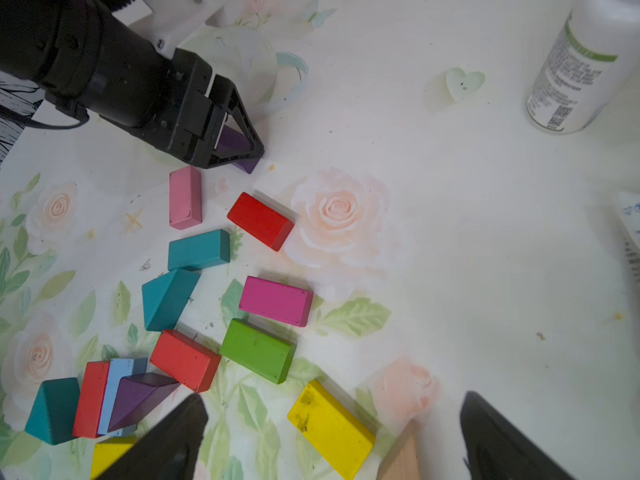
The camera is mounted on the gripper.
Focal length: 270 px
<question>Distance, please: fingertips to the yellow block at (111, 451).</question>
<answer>The separation between the fingertips and the yellow block at (111, 451) measures 0.262 m.</answer>
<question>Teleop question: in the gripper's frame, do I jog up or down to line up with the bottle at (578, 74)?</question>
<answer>For pointing at the bottle at (578, 74), the required vertical shift in the gripper's frame is up.</answer>
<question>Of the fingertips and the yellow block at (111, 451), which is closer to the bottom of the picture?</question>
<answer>The yellow block at (111, 451) is nearer the bottom of the picture than the fingertips.</answer>
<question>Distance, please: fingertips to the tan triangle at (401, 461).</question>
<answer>The separation between the fingertips and the tan triangle at (401, 461) measures 0.107 m.</answer>
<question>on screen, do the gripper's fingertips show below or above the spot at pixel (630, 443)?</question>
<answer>The gripper's fingertips appear above the spot at pixel (630, 443) in the 2D image.</answer>
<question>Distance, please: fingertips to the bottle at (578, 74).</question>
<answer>The separation between the fingertips and the bottle at (578, 74) measures 0.229 m.</answer>
